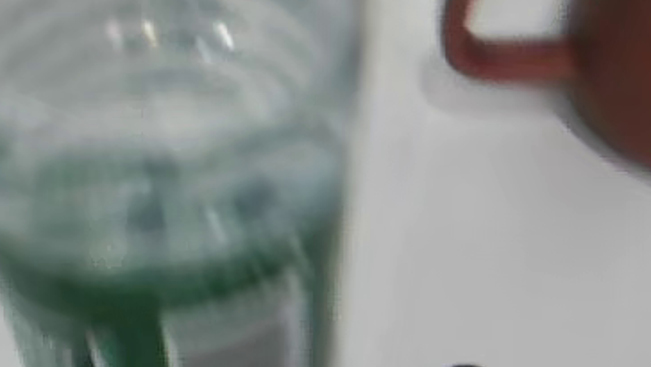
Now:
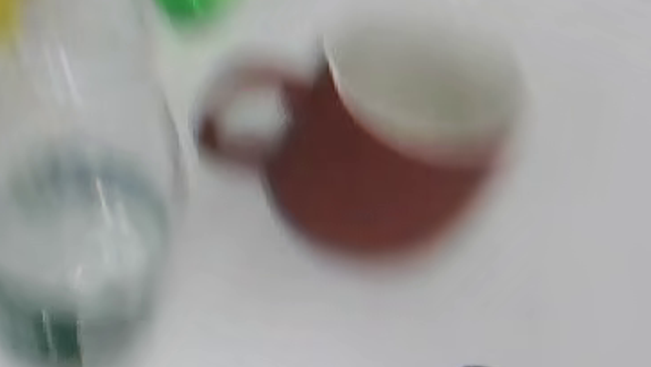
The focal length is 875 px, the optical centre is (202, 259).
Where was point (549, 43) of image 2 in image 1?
out of view
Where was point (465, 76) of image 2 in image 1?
out of view
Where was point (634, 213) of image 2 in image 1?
out of view
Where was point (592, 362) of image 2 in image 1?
out of view
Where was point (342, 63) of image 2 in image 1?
out of view
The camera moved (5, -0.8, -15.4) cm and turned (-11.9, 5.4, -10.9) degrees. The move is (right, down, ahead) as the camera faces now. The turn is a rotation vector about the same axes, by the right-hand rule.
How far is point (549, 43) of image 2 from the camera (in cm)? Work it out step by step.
Same point in image 1: out of view, so can't triangulate
Depth ≈ 38.2 cm
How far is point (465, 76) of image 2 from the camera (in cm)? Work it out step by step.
Same point in image 1: out of view, so can't triangulate
Depth ≈ 29.0 cm
